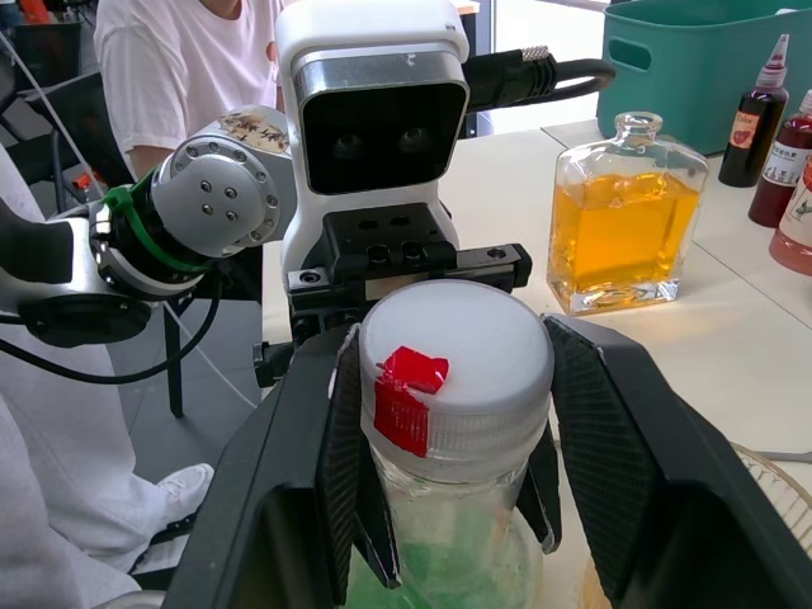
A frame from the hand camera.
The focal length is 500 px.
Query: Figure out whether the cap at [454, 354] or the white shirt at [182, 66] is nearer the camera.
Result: The cap
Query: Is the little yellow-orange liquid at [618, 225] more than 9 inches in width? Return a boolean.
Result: False
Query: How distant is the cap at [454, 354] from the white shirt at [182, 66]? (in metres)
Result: 0.921 metres
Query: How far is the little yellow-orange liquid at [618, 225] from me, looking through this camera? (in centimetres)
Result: 34.7 centimetres
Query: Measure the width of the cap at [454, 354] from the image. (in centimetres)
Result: 3.3 centimetres
